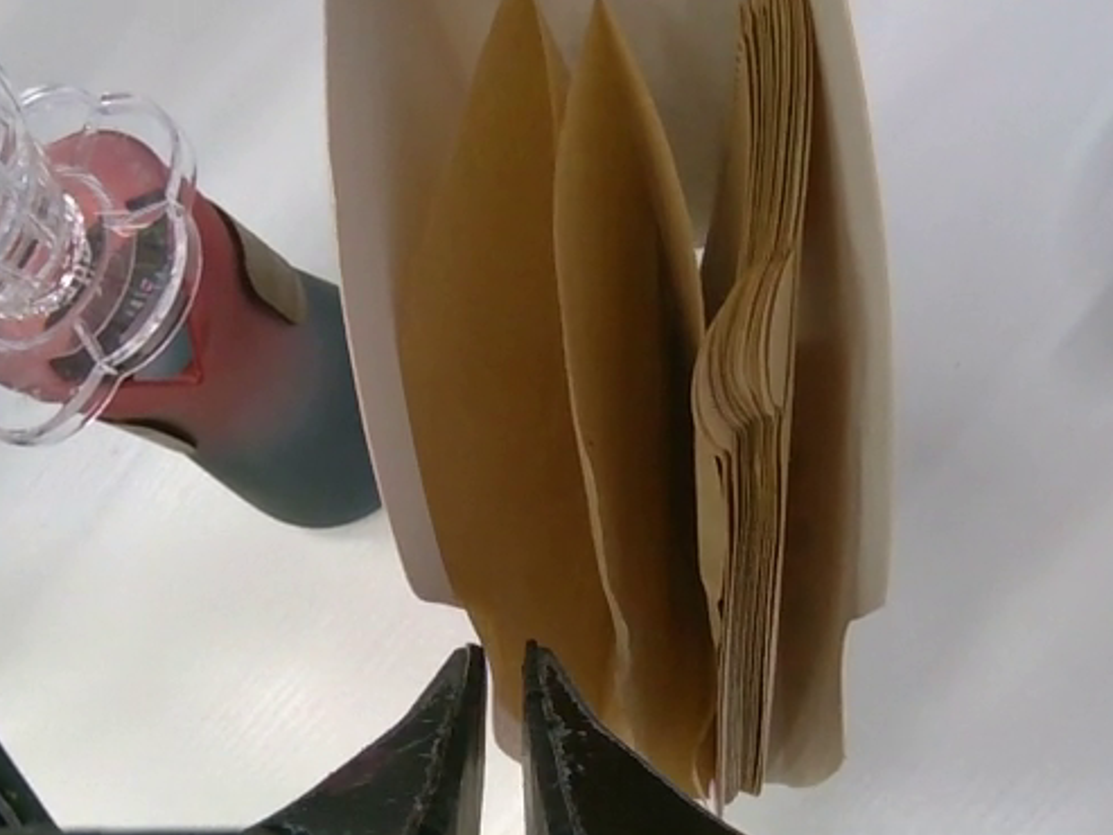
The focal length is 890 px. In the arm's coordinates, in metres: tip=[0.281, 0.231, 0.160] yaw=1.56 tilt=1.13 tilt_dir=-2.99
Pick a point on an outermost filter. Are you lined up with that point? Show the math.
Outermost filter: pixel (484, 382)
Going straight down, the gripper lands at: (511, 668)
Error right in the picture ≈ 0.006 m, after correcting for the viewing angle (in raw pixels, the point is left of the landing spot)
Error up in the picture ≈ 0.040 m
Picture right, in the arm's axes = (cos(yaw), sin(yaw)) = (cos(1.56), sin(1.56)) = (0.011, 1.000)
Picture up, in the arm's axes = (-sin(yaw), cos(yaw)) = (-1.000, 0.011)
Move = error right × picture right + error up × picture up = 0.006 × (0.011, 1.000) + 0.040 × (-1.000, 0.011) = (-0.040, 0.006) m
Goal = tip + move = (0.281, 0.231) + (-0.040, 0.006) = (0.241, 0.237) m
Length of the move = √((-0.040)² + 0.006²) = 0.040 m
Lined up (within 0.02 m)? 0.040 ≥ 0.02, so no
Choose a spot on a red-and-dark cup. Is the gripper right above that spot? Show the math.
Red-and-dark cup: pixel (235, 382)
Going straight down, the gripper lands at: (511, 668)
Error right in the picture ≈ -0.095 m
Error up in the picture ≈ 0.084 m
Picture right, in the arm's axes = (cos(yaw), sin(yaw)) = (cos(1.56), sin(1.56)) = (0.011, 1.000)
Picture up, in the arm's axes = (-sin(yaw), cos(yaw)) = (-1.000, 0.011)
Move = error right × picture right + error up × picture up = -0.095 × (0.011, 1.000) + 0.084 × (-1.000, 0.011) = (-0.085, -0.094) m
Goal = tip + move = (0.281, 0.231) + (-0.085, -0.094) = (0.196, 0.137) m
Length of the move = √((-0.085)² + (-0.094)²) = 0.127 m
Lined up (within 0.02 m)? 0.127 ≥ 0.02, so no
